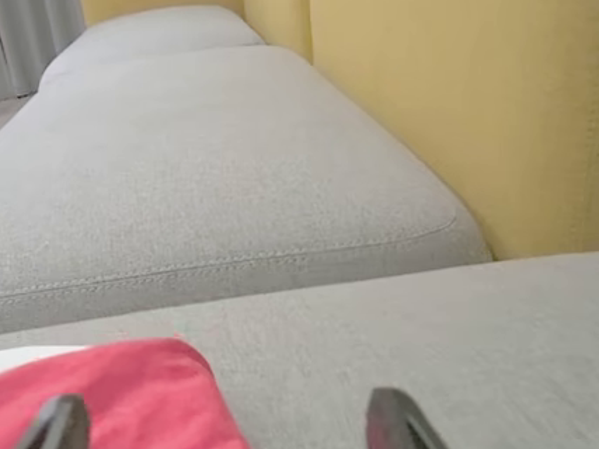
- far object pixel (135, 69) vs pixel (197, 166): pixel (135, 69)
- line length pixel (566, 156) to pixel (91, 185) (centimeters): 39.7
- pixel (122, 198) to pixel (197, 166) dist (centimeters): 8.4
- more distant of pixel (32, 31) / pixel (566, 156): pixel (32, 31)
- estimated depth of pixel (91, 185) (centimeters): 64.3
